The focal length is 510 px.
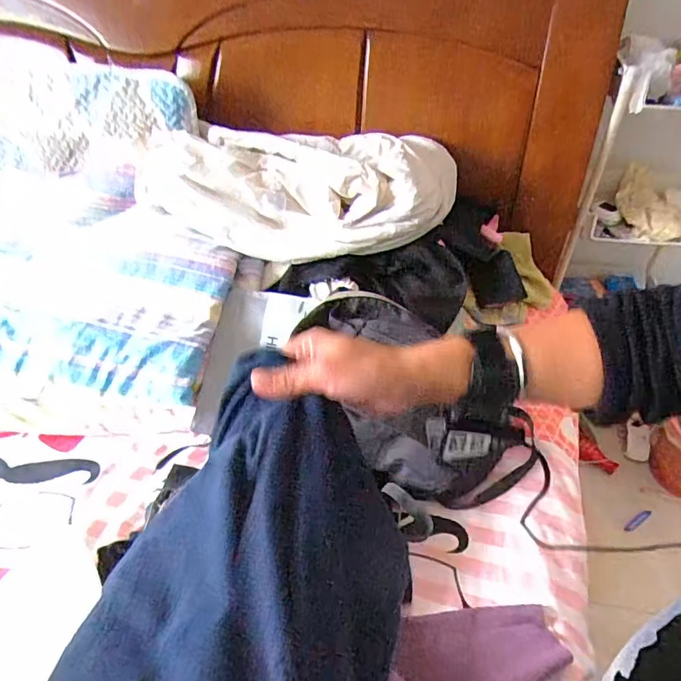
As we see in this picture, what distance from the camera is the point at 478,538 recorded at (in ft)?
2.32

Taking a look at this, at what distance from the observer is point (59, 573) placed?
695mm

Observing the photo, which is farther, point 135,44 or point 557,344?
point 135,44

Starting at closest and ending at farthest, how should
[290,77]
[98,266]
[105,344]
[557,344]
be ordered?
[557,344] → [105,344] → [98,266] → [290,77]

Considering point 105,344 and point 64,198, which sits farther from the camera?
point 64,198

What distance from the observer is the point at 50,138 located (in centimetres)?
101.4

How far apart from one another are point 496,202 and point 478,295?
1.005 feet

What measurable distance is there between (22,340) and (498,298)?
830 mm

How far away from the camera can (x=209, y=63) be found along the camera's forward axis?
1.04m

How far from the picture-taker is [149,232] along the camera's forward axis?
924mm

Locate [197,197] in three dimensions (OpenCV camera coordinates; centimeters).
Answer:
(-25.8, -25.8, 91.0)

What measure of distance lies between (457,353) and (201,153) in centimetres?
70.6

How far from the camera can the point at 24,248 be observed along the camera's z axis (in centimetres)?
94.8

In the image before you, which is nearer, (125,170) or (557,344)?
(557,344)

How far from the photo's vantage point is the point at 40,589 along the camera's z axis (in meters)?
0.68

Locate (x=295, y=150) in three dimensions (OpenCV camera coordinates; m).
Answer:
(-0.080, -0.333, 0.888)

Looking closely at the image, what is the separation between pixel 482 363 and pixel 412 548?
432 millimetres

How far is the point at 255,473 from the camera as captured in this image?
32.3 cm

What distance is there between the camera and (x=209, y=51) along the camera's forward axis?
101.7 cm

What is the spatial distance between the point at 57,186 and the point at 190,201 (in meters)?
0.32

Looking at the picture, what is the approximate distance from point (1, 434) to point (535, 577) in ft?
2.78

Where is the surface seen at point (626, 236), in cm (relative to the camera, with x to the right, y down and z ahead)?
(63.6, -23.2, 112.7)

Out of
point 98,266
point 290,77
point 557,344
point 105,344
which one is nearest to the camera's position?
point 557,344
